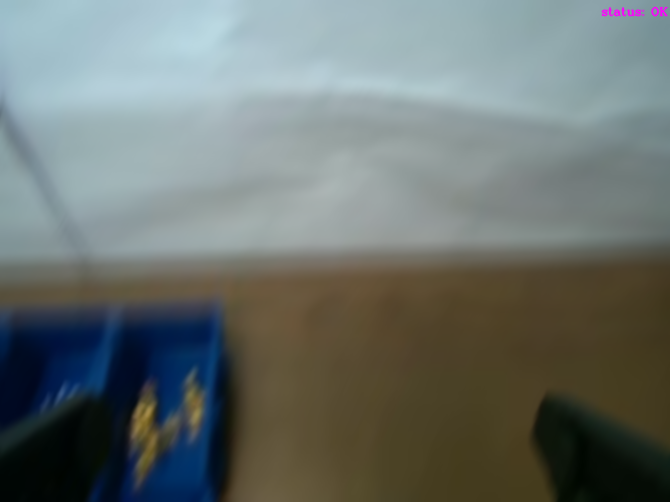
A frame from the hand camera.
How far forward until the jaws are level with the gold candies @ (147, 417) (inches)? 8.8 in
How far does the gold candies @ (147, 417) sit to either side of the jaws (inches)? Left 6.7 in
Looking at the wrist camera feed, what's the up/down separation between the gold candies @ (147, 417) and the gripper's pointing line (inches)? Down 10.2 in
